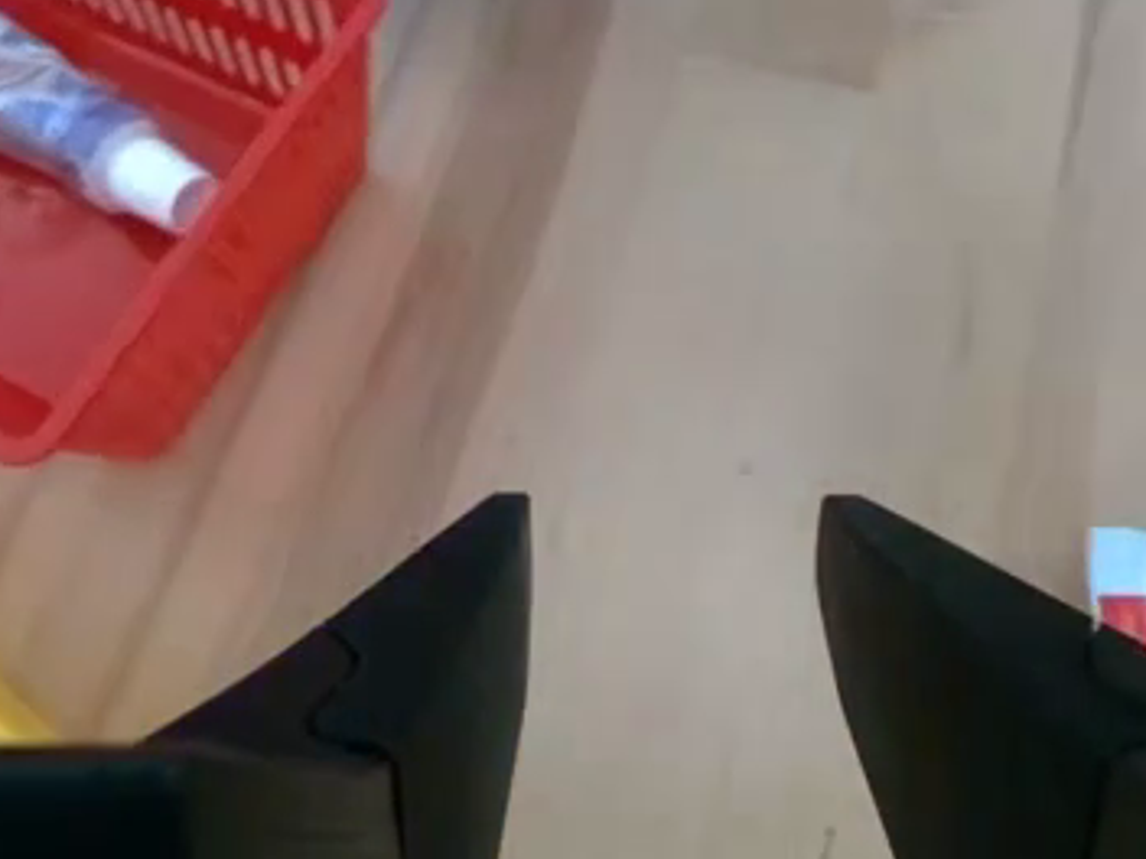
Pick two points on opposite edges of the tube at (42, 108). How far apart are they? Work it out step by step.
Physical size ≈ 2.5 cm
Opposite edges: (18, 158), (66, 62)
Size in the image = √((66 − 18)² + (158 − 62)²) = 107 px
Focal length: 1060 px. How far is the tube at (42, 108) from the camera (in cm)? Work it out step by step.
Distance = focal length × physical size / size in the image = 1060 × 2.5 / 107 = 24.8 cm
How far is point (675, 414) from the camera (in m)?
0.227
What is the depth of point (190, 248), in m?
0.183
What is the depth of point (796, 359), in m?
0.230
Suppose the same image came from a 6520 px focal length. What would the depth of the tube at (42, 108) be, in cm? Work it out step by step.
Distance = focal length × physical size / size in the image = 6520 × 2.5 / 107 = 152.3 cm
